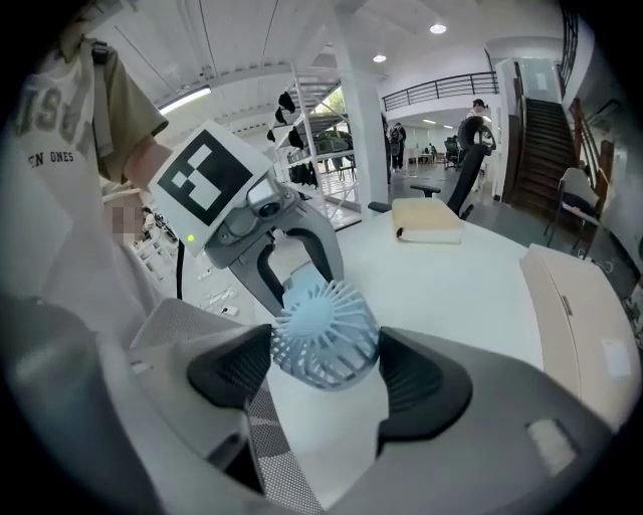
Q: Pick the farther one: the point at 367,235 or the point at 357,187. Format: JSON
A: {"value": "point at 357,187"}
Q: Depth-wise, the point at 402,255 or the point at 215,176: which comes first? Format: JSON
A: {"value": "point at 215,176"}
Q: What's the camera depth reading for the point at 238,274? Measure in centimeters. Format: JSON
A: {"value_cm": 13.6}
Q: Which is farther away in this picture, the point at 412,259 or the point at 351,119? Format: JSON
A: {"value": "point at 351,119"}
